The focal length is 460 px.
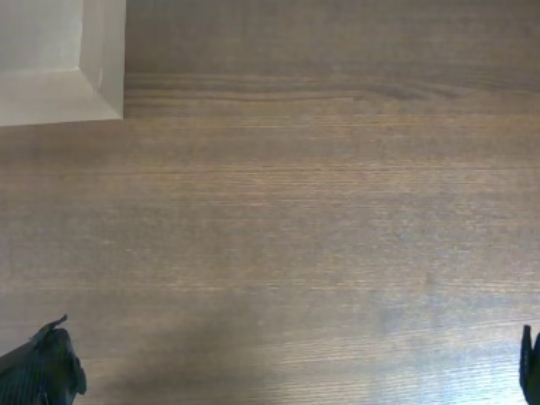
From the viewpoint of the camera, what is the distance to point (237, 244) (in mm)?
418

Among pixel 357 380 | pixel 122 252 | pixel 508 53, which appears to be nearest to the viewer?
pixel 357 380

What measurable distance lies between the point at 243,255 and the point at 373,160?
0.494 feet

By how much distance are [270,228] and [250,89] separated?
0.140 m

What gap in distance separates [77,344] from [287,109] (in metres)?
0.279

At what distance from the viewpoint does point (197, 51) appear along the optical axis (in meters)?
0.464

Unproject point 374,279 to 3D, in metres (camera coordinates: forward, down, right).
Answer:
(0.406, 0.069, 0.094)

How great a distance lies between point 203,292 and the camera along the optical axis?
409 mm

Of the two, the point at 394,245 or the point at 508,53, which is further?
the point at 508,53

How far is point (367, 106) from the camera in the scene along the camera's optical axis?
0.444 metres

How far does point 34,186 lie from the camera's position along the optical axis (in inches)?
17.19

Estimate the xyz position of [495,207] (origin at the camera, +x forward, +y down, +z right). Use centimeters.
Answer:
(41.7, 0.5, 21.2)

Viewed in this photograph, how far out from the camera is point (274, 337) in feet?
1.307

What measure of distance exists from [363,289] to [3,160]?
1.155 feet

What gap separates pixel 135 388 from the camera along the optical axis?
1.291ft

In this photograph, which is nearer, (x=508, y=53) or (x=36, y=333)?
(x=36, y=333)

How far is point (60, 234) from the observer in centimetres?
42.5

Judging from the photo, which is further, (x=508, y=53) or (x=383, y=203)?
(x=508, y=53)

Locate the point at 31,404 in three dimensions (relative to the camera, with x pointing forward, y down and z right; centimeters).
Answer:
(8.5, 3.5, -4.2)

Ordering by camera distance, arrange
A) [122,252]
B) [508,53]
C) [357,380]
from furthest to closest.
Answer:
1. [508,53]
2. [122,252]
3. [357,380]

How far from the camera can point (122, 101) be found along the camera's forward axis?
45.1cm

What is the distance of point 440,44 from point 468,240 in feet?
0.669

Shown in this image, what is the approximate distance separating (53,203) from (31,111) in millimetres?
84
